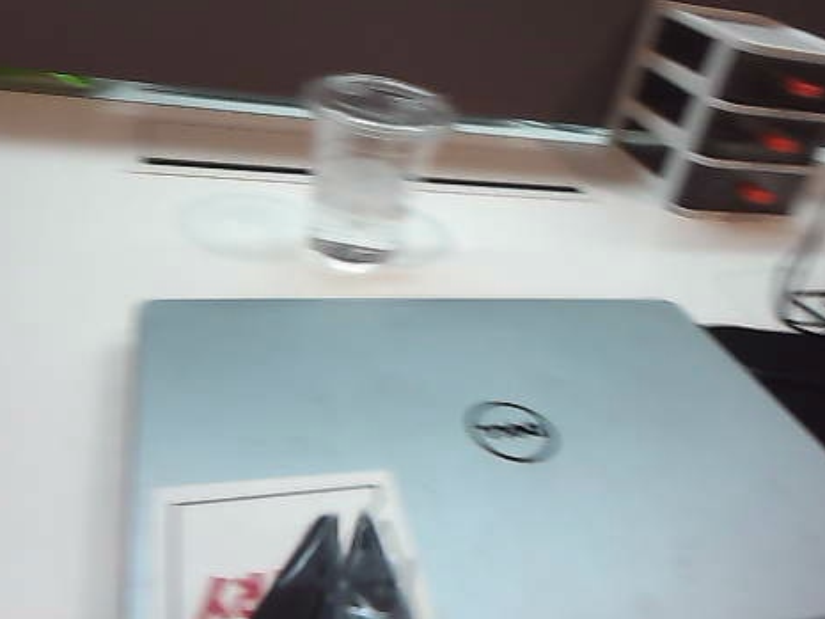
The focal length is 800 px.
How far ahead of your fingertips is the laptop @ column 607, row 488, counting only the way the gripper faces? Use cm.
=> 18.2
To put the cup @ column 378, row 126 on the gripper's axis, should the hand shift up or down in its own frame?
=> down
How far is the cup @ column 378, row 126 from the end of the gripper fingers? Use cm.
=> 37.5
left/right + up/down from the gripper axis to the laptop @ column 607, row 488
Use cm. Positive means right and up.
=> (8.6, -18.4)
